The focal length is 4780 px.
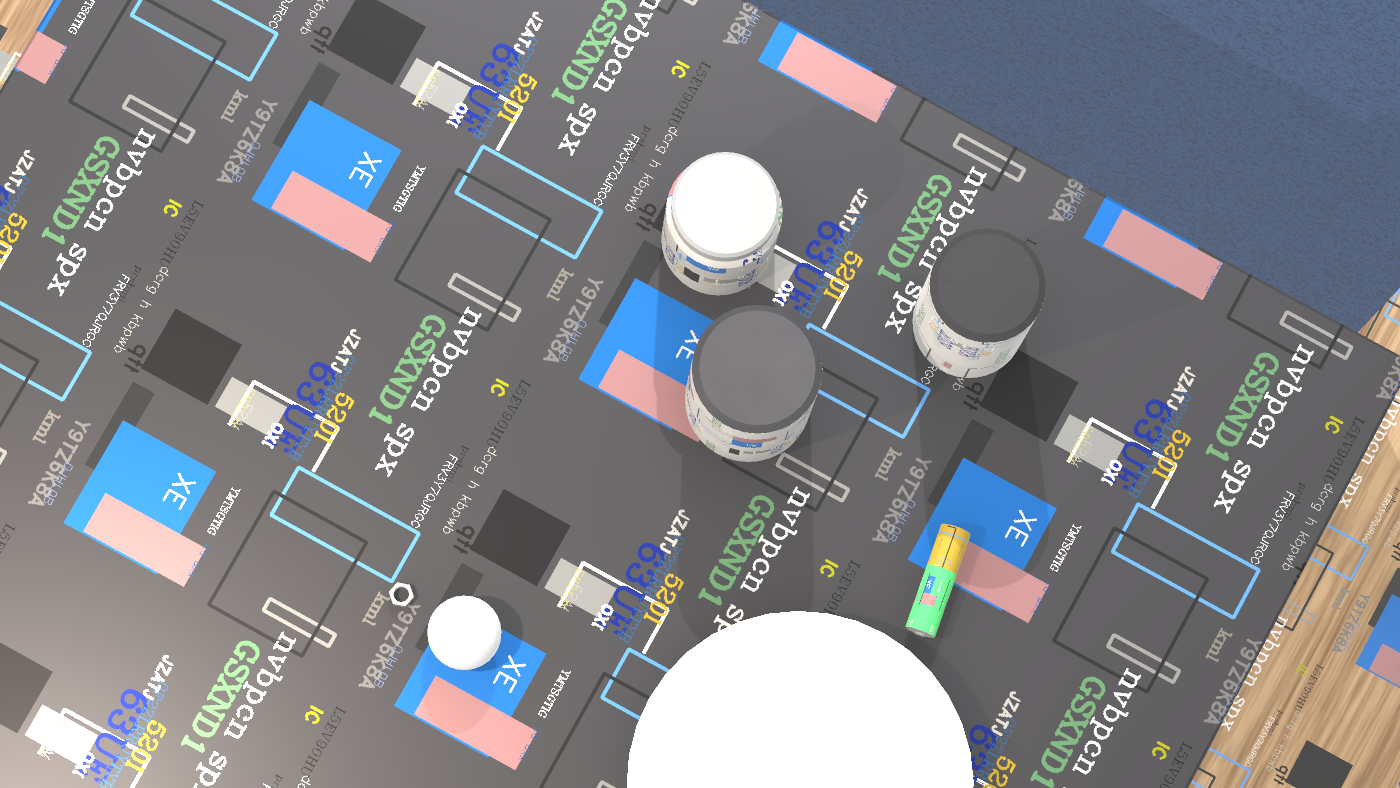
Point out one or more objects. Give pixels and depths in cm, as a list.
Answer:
- can (978,303): 270.4 cm

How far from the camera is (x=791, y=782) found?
2.77 metres

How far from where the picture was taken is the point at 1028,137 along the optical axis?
3.52 metres

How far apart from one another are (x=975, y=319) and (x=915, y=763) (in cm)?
26.7

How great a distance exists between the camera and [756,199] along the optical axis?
272.7 cm

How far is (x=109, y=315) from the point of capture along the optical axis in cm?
280.6

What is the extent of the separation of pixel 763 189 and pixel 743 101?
130mm

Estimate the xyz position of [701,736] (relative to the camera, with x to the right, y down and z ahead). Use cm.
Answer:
(0.1, 19.9, 277.1)

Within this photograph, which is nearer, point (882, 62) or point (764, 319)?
point (764, 319)

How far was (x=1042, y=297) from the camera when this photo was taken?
8.888 ft

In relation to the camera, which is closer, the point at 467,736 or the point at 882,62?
the point at 467,736

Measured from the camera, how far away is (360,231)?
9.255 feet

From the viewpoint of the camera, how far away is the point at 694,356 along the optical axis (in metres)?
2.71

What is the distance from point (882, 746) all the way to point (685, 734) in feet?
0.38

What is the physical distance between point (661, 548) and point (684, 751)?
121 millimetres

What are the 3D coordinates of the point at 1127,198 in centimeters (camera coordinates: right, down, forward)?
(31.6, -14.5, 353.3)

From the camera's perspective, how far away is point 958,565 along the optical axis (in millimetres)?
2788
